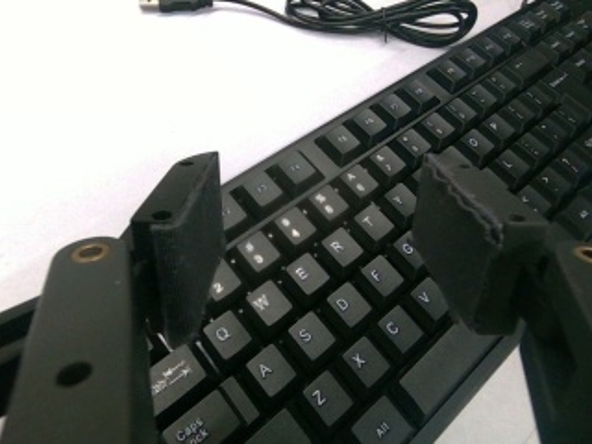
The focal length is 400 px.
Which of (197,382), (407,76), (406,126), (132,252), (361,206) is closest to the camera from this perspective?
(132,252)

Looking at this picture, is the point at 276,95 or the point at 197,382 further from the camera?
the point at 276,95

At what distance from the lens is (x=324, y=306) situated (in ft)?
0.501

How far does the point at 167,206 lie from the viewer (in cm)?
8.4

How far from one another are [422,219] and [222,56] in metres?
0.181

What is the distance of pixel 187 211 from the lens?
85mm

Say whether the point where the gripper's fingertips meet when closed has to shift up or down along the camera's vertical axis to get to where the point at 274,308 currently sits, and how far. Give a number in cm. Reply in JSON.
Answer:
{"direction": "down", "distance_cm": 3.6}

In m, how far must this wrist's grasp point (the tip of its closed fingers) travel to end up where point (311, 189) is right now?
0.072

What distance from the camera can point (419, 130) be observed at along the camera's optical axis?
20.2cm

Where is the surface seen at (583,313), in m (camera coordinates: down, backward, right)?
(0.014, -0.062, 0.044)

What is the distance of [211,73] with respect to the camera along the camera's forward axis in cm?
23.2

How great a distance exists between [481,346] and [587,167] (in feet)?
0.384

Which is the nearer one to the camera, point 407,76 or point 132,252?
point 132,252

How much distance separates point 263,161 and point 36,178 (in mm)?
106

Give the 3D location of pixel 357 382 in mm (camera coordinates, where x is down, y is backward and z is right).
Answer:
(56, -141, 22)

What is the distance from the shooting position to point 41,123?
0.200 meters

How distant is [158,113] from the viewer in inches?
8.35

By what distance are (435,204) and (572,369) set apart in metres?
0.048

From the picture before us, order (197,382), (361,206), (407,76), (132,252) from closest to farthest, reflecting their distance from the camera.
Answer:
(132,252), (197,382), (361,206), (407,76)

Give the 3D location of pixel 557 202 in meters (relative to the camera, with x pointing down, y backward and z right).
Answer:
(-0.009, -0.190, 0.124)

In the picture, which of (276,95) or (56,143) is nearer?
(56,143)

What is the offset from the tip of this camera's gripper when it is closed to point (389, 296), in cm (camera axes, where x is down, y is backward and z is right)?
(3.4, -4.9, 3.3)

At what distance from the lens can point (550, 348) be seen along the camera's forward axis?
7.1 centimetres

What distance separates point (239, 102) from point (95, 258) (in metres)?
0.164

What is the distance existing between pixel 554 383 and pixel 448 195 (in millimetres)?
45

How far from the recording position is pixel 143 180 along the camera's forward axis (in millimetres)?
191

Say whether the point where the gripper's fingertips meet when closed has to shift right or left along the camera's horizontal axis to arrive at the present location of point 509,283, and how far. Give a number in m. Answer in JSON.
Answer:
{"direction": "right", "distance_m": 0.039}
